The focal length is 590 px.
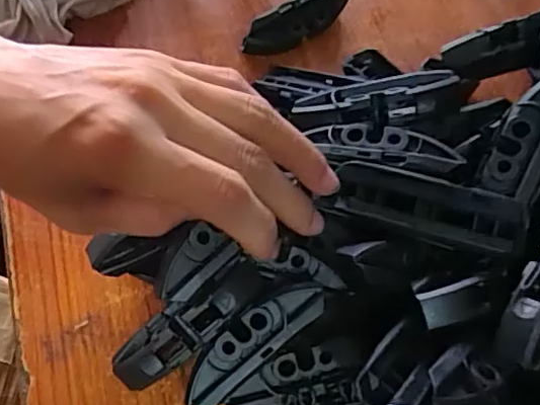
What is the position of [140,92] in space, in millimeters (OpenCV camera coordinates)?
(-42, -35, 188)

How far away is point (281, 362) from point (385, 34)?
21.5 cm

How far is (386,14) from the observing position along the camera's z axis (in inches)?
14.58

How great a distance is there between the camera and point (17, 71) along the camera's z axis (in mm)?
197

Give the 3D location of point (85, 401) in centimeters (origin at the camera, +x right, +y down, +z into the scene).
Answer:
(-8.0, 8.6, 24.2)

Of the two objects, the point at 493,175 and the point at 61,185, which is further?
the point at 493,175

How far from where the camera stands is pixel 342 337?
0.799 ft

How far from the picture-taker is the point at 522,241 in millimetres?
235

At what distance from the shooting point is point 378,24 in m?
0.368

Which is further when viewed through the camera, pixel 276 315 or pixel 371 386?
pixel 276 315

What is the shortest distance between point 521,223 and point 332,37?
0.559ft

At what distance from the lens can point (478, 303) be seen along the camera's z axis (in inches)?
8.94

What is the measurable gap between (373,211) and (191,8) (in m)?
0.187

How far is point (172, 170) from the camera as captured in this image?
187 mm

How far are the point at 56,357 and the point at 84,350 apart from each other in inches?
0.50

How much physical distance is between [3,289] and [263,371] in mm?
301

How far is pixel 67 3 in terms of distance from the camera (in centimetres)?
31.7

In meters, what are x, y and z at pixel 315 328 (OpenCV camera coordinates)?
(0.018, 0.054, 0.252)

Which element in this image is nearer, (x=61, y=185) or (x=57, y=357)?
(x=61, y=185)

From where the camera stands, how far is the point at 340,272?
265mm

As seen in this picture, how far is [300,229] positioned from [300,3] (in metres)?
0.159
